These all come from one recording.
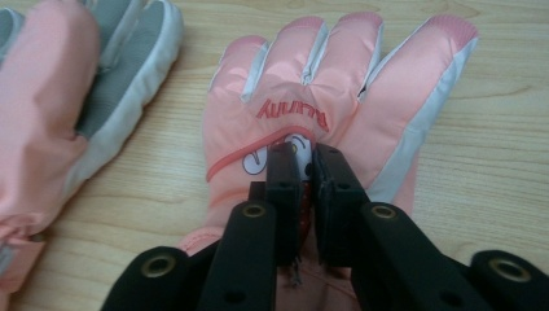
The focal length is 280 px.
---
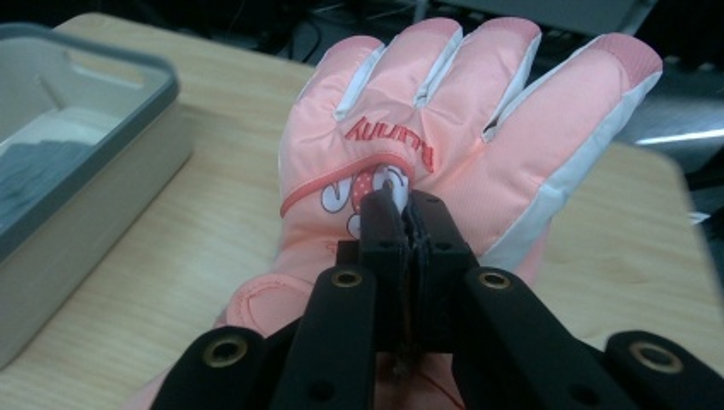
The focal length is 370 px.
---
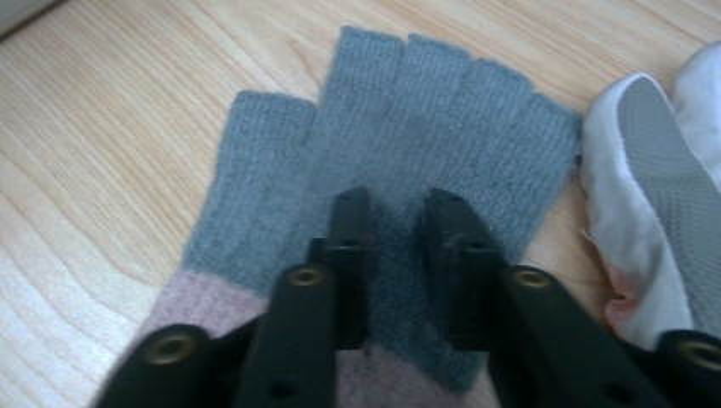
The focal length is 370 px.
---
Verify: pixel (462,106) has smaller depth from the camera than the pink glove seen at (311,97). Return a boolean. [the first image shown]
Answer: False
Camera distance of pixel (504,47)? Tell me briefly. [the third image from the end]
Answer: 17.9 centimetres or so.
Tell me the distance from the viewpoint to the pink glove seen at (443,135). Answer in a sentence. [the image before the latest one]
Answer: The depth is 14.2 centimetres.
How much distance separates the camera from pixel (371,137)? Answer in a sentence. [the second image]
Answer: Pixel (371,137) sits about 14.5 centimetres away.
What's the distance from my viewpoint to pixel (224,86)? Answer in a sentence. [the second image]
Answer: I'd say 44.7 centimetres.
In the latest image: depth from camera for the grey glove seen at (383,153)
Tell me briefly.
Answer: Looks like 10.1 centimetres.
